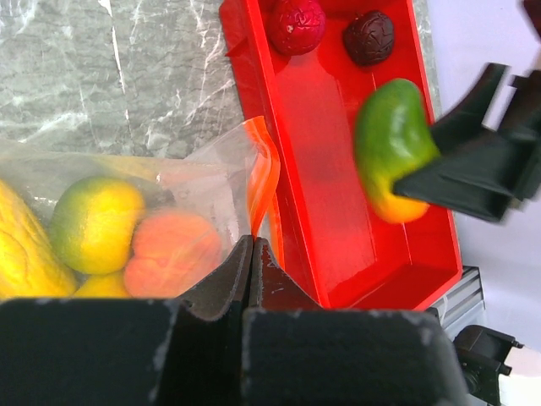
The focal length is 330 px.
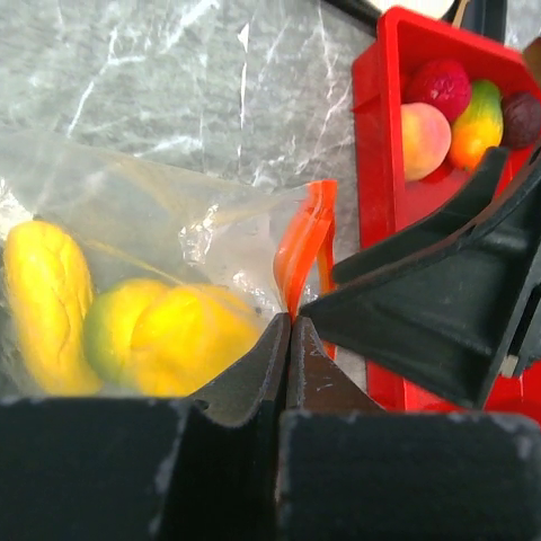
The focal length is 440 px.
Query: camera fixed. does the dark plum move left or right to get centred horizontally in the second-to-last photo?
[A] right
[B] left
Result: B
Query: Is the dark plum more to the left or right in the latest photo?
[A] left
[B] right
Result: B
